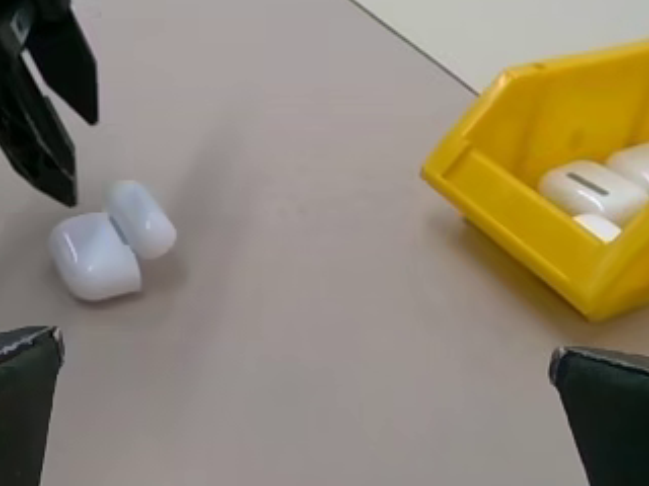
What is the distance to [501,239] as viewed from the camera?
1.244ft

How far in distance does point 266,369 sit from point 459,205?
13.3 cm

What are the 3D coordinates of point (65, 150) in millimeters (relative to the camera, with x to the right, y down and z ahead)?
(-115, -41, 353)

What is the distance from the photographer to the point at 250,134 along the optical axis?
1.599ft

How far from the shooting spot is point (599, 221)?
1.329 ft

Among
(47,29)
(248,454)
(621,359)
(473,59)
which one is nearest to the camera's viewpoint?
(621,359)

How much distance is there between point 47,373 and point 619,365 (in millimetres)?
66

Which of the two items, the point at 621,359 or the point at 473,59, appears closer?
the point at 621,359

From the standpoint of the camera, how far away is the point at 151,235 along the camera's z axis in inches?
13.86

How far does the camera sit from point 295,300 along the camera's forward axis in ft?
1.193

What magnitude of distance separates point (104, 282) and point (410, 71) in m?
0.322

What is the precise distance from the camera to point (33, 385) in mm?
87

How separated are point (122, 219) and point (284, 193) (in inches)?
4.10

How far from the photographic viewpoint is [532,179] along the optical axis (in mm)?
445

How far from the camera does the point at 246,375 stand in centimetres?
32.1

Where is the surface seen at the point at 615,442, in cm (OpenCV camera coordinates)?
(3.2, 2.2, 9.0)

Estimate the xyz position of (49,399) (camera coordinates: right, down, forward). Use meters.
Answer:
(-0.033, 0.019, 0.094)

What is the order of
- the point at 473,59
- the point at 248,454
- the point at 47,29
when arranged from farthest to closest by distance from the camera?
the point at 473,59 > the point at 47,29 > the point at 248,454

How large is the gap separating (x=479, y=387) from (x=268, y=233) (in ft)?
0.441

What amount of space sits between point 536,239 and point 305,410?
0.439 ft

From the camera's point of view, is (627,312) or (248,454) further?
(627,312)

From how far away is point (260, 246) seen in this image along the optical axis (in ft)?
1.295

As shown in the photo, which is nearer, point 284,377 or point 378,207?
point 284,377
